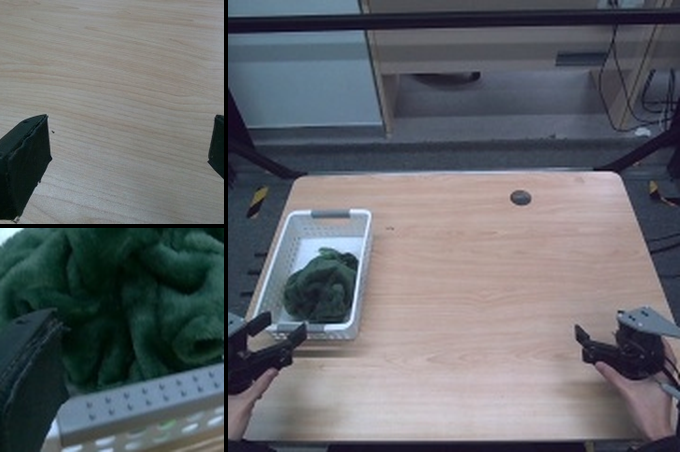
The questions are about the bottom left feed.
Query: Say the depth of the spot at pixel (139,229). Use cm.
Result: Approx. 17.9 cm
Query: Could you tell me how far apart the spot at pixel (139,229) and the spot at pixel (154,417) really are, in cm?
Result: Approx. 8.7 cm
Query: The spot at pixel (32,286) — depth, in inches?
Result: Approx. 6.9 in
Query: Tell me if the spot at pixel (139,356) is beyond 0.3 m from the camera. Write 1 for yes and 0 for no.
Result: 0
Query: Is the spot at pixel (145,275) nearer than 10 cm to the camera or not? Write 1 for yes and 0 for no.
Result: 0
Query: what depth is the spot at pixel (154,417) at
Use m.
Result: Approx. 0.138 m
